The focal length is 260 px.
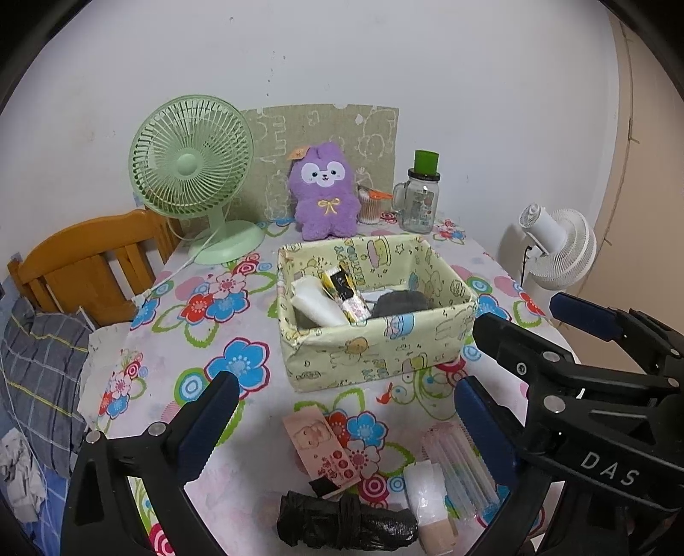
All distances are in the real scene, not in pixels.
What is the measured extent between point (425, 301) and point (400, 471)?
197 millimetres

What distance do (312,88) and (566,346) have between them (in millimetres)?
705

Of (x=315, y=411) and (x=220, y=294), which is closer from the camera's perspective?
(x=315, y=411)

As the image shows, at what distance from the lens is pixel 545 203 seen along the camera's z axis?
0.72 metres

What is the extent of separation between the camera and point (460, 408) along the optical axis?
3.82 inches

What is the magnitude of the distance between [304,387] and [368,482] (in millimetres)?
118

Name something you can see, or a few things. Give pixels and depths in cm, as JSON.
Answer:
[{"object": "pale-yellow cartoon-print fabric box", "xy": [376, 355], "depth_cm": 24.3}]

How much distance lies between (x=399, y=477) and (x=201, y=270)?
469 millimetres

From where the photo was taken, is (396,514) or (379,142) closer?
(396,514)

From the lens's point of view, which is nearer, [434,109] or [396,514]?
[396,514]

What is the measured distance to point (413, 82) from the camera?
0.45 m

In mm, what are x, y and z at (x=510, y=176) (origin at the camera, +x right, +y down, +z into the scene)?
(525, -387, 646)

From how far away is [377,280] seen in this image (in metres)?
0.37

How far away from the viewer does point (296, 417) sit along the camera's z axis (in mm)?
242

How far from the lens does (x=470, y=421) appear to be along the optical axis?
0.09 metres

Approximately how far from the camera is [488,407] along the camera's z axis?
77mm

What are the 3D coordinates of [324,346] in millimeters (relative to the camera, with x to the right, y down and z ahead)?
(-17, 40, 216)

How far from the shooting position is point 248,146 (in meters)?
0.35
